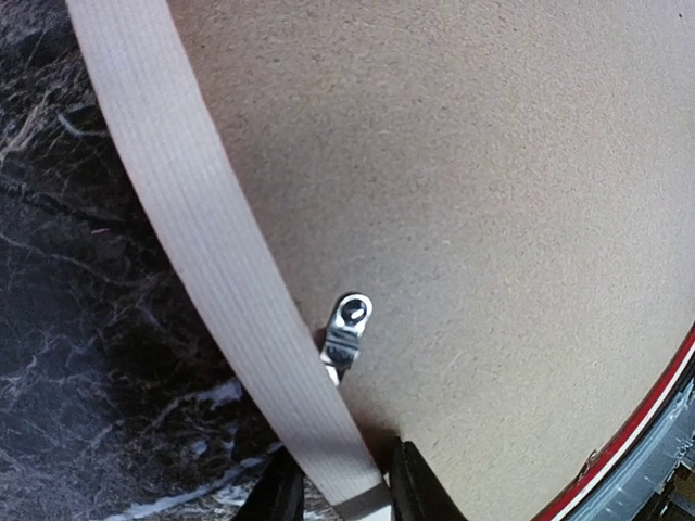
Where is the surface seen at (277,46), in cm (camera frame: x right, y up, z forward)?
(-1.2, 4.3, 6.6)

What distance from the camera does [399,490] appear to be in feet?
0.26

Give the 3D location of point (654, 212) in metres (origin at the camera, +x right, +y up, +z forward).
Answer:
(0.138, 0.022, 0.121)

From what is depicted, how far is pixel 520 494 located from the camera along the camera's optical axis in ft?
0.44

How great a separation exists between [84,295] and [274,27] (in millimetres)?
68

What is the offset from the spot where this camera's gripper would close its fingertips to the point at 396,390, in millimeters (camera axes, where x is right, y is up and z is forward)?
(13, 21, 0)

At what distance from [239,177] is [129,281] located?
3.2 centimetres

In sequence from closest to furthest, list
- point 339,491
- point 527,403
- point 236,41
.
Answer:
point 236,41 < point 339,491 < point 527,403

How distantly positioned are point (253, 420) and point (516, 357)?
0.08 meters

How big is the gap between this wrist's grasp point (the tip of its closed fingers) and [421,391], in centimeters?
2.8

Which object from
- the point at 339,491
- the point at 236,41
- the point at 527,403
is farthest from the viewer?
the point at 527,403

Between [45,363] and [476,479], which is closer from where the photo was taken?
[45,363]

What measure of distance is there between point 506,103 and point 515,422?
0.10m

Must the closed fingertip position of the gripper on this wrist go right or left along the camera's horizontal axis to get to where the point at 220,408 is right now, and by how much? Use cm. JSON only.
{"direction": "left", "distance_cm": 3.1}

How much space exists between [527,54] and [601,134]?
42mm

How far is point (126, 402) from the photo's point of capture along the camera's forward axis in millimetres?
75

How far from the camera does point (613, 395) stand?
14.3 cm

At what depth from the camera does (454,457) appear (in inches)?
4.27

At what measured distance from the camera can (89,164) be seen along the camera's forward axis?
61 millimetres

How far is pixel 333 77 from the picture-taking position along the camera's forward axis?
0.07 metres

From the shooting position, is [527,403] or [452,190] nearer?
[452,190]

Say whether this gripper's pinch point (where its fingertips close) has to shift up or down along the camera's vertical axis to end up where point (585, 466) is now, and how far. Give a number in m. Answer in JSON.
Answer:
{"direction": "down", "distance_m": 0.062}

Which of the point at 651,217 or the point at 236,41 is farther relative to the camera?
the point at 651,217

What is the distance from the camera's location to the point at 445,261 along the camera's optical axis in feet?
0.29

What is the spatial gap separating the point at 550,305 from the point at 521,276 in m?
0.02

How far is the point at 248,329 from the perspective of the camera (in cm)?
6.8

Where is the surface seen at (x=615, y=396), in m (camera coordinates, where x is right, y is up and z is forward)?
(0.141, -0.069, 0.145)
